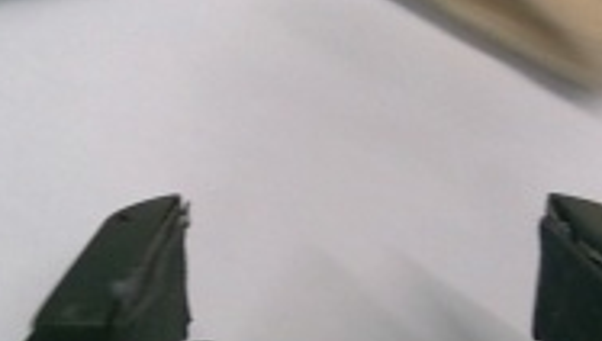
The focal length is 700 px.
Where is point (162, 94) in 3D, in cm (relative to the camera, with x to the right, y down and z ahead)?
(-2.9, -1.6, 15.0)

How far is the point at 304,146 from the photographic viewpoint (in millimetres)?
143

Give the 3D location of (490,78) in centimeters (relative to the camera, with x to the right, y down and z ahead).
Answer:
(4.1, -2.0, 15.1)

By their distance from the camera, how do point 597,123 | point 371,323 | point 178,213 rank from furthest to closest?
point 597,123, point 371,323, point 178,213

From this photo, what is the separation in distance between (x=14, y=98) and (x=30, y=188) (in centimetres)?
2.4

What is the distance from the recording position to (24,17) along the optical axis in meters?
0.162

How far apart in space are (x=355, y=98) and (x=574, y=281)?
0.074 meters

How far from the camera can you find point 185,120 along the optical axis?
0.146m

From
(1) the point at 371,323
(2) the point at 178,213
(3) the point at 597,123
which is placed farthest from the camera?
(3) the point at 597,123

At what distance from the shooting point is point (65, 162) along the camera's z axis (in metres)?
0.141

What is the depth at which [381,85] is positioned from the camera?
15.1 cm

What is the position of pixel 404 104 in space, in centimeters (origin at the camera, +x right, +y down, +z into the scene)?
(2.2, -1.4, 14.8)

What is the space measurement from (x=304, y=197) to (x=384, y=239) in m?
0.018

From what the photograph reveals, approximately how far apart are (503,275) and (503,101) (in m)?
0.040

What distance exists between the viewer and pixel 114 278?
0.243ft

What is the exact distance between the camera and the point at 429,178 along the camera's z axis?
0.139 metres

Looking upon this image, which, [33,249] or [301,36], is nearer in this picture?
[33,249]

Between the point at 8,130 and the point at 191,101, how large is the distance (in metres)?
0.038

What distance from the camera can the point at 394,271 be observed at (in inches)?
5.05

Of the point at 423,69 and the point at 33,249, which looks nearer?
the point at 33,249

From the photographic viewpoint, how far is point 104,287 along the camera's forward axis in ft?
0.236

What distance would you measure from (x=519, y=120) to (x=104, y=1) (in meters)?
0.097

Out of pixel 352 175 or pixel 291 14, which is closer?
pixel 352 175
